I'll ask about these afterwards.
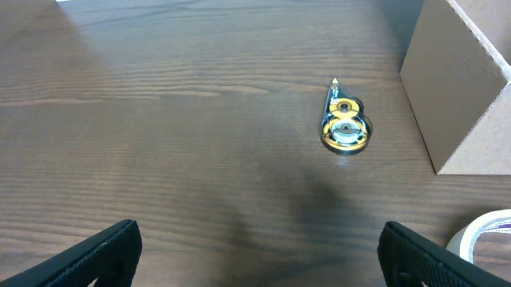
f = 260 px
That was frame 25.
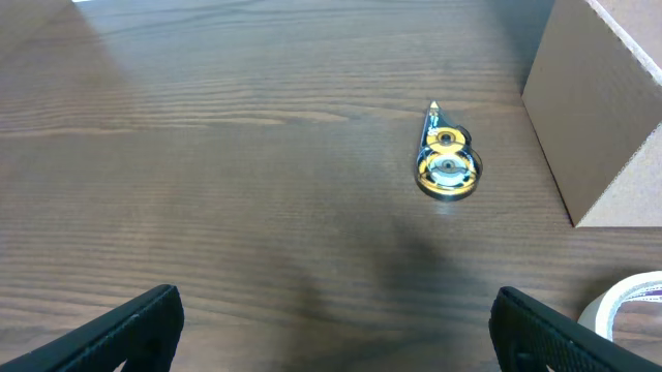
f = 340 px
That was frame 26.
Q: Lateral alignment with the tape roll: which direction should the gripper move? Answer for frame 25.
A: Right.
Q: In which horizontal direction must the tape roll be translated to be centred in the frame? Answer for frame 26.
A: Left.
